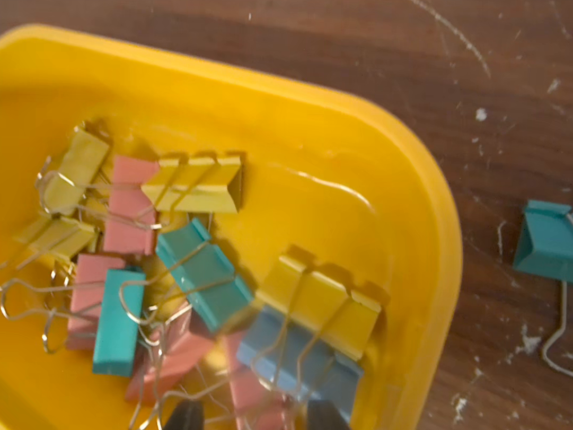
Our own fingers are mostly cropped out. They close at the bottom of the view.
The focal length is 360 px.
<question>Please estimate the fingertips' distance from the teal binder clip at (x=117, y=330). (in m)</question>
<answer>0.113 metres</answer>
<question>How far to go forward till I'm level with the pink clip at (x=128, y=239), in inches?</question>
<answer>4.5 inches</answer>
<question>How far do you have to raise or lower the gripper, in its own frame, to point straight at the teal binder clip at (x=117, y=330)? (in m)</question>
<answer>down: 0.046 metres</answer>
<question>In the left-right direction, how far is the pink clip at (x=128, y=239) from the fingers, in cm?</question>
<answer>left: 6.3 centimetres</answer>
